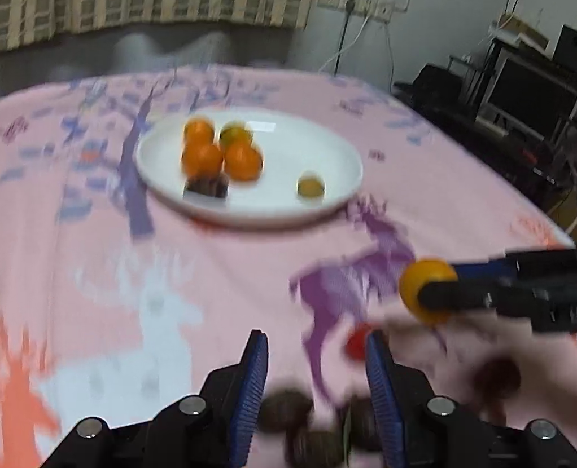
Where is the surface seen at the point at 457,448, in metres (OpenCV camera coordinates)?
(0.033, 0.042, 0.053)

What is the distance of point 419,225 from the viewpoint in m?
0.376

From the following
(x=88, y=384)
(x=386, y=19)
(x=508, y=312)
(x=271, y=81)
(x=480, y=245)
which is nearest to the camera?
(x=508, y=312)

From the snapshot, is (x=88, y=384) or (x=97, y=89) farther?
(x=97, y=89)

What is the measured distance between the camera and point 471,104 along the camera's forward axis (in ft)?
4.762

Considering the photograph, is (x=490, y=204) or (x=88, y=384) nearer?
(x=88, y=384)

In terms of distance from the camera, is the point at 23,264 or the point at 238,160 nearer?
the point at 23,264

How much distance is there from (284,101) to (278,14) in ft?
1.800

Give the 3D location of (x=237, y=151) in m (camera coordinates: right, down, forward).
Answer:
(-0.054, -0.087, 0.356)

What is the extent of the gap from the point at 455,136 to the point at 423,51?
19.25 inches

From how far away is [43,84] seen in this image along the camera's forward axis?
32.78 inches

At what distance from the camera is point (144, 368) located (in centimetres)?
19.9

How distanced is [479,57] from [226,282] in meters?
1.756

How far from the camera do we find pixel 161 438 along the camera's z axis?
0.062 m

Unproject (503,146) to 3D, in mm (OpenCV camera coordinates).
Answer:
(723, -313, 995)

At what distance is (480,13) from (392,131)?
4.337 ft

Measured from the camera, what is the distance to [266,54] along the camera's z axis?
1126 millimetres

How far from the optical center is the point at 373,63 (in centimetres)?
129.0

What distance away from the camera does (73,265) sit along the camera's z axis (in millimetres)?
248

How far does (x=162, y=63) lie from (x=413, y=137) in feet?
2.810

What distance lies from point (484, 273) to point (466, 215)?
0.816 ft

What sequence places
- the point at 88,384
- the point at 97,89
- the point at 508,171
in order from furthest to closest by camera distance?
the point at 508,171, the point at 97,89, the point at 88,384

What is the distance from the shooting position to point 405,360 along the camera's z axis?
236 mm
